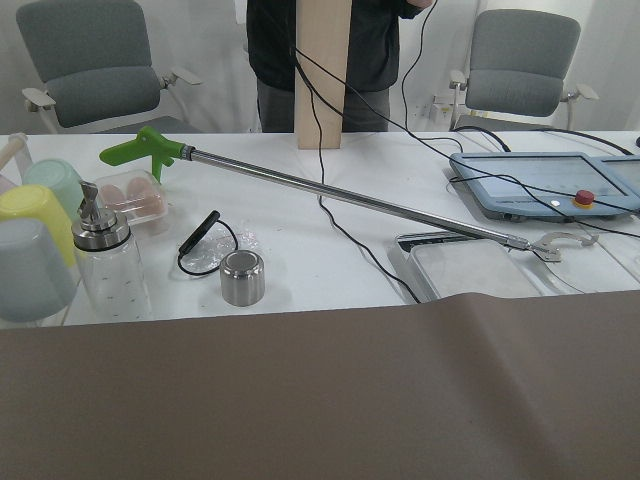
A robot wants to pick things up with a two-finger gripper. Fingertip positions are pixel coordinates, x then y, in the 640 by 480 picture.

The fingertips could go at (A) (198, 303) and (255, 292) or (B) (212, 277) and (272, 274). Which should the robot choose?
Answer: B

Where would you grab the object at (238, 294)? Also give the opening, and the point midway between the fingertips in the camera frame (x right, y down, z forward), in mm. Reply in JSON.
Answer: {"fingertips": [[212, 282], [272, 278]], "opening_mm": 77, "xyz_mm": [-102, 49, 610]}

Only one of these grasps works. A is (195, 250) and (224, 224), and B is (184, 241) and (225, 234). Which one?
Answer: A

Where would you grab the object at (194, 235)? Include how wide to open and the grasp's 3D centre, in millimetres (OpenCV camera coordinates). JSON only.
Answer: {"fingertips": [[187, 233], [207, 251]], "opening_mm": 55, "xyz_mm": [-175, -1, 662]}

